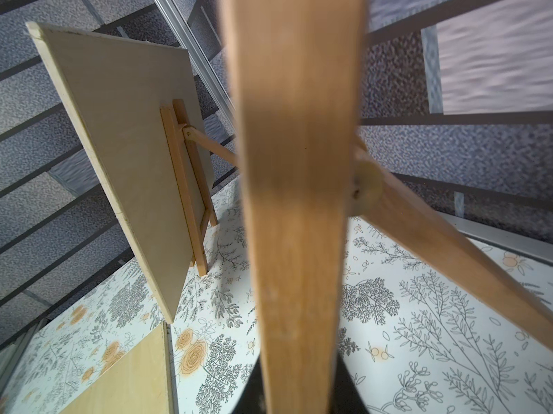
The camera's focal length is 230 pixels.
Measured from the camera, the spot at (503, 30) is 16.5cm away.
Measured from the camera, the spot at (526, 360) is 15.5cm away.
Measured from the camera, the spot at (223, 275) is 42.3cm away.
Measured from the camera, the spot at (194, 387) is 28.8cm away.
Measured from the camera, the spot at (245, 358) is 28.0cm away.
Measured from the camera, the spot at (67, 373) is 44.6cm away.
